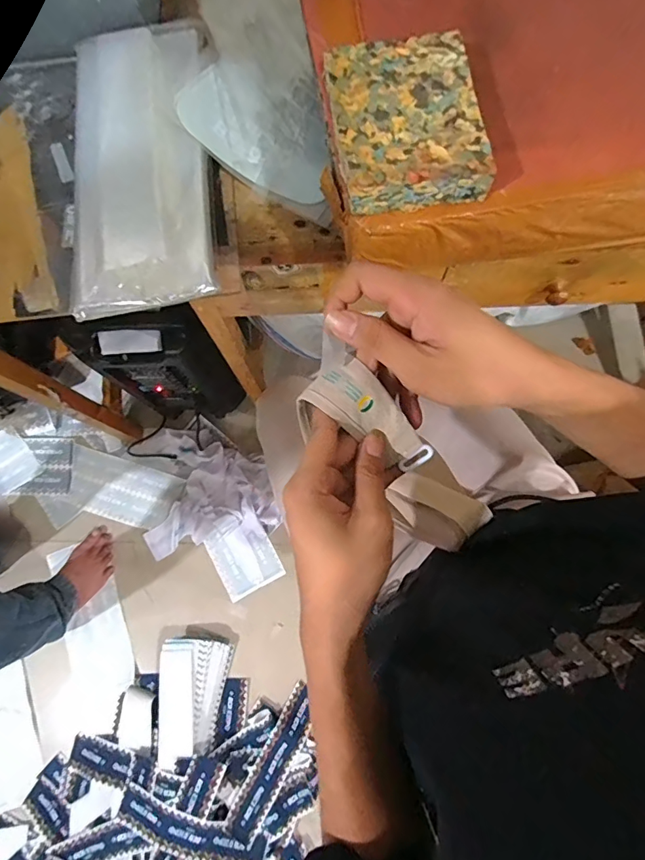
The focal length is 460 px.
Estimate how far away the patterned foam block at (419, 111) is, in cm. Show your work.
Endpoints: (394, 39), (418, 209)
Physical size ~ 13.3 cm
Size in pixels = sqrt((418 - 394)**2 + (209 - 39)**2) = 172 px
Distance from the camera = focal length * physical size / size in pixels = 460 * 13.3 / 172 = 35.6 cm
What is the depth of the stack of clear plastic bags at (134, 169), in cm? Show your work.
Endpoints: (132, 28), (142, 311)
Physical size ~ 31.6 cm
Size in pixels = sqrt((142 - 132)**2 + (311 - 28)**2) = 283 px
Distance from the camera = focal length * physical size / size in pixels = 460 * 31.6 / 283 = 51.4 cm
